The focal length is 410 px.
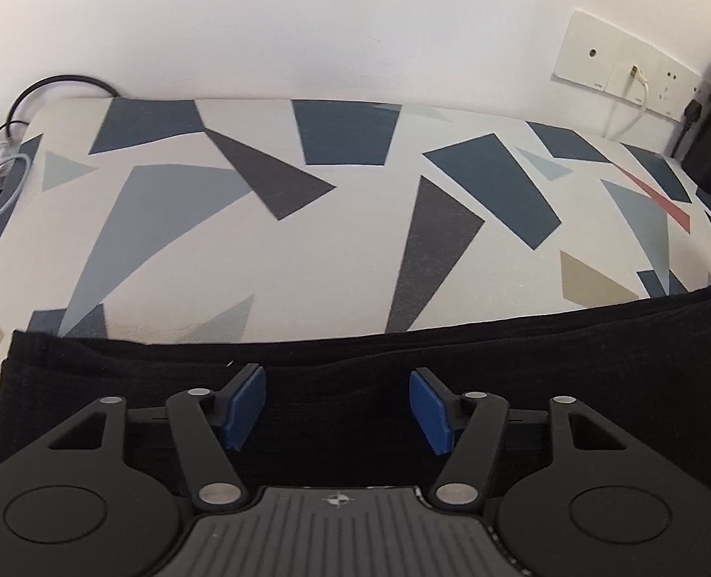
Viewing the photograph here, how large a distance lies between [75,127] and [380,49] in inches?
12.04

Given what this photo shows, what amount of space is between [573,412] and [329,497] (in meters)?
0.066

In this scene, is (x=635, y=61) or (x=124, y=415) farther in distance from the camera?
(x=635, y=61)

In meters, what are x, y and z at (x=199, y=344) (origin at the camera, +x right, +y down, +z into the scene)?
(-0.076, 0.027, 0.185)

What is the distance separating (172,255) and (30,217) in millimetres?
146

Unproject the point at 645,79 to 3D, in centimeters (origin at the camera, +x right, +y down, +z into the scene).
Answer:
(38.3, -26.6, 37.0)

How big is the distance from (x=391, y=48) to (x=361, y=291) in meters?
0.267

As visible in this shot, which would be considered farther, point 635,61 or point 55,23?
point 635,61

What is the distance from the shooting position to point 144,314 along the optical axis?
199 millimetres

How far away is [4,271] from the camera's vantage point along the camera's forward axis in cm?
20.3

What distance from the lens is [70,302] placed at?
0.655 feet

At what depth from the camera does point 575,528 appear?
1.88 inches

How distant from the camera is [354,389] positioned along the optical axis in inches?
6.52

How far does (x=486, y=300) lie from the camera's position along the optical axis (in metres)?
0.239

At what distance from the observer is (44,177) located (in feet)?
0.853

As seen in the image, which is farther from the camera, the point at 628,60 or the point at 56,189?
the point at 628,60

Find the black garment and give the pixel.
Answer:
(346,355)

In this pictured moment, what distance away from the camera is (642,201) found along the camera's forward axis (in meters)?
0.366
